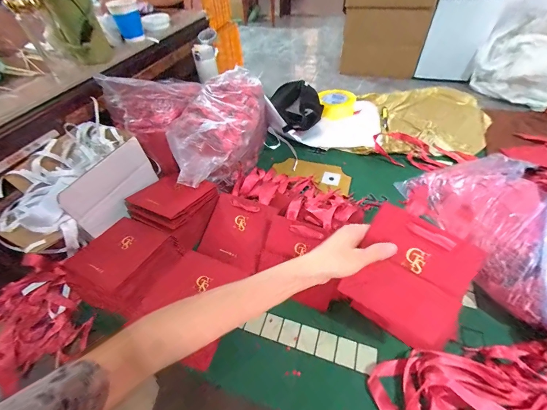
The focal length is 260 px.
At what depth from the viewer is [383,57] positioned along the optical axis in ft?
6.90

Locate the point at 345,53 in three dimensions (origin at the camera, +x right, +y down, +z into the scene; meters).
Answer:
(0.571, -1.196, 2.013)

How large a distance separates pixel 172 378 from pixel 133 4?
0.90 m

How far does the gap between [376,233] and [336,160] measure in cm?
38.4

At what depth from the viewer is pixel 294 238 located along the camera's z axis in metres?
0.47

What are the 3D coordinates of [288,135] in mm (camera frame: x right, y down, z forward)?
(42, -198, 729)

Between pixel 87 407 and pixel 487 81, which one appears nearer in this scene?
pixel 87 407

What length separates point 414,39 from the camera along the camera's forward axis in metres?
1.99

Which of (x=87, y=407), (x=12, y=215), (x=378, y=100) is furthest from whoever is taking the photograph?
(x=378, y=100)

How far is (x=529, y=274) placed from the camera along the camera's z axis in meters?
0.38

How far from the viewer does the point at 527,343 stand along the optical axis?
38.3 centimetres

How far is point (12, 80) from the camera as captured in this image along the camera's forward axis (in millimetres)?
604

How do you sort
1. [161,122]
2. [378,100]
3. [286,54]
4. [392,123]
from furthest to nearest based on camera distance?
1. [286,54]
2. [378,100]
3. [392,123]
4. [161,122]

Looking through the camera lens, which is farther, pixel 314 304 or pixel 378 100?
pixel 378 100

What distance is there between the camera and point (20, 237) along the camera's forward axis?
0.48 metres

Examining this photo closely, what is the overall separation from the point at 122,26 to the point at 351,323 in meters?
0.92

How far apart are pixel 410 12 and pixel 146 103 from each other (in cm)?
218.6

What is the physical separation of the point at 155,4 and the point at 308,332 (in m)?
1.09

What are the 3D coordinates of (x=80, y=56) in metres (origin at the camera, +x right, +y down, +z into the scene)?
(-0.444, -0.342, 0.587)

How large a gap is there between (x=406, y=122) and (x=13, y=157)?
3.100 ft

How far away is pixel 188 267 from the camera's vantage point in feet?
1.64

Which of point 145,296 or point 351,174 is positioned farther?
point 351,174

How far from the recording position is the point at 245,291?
0.31 metres
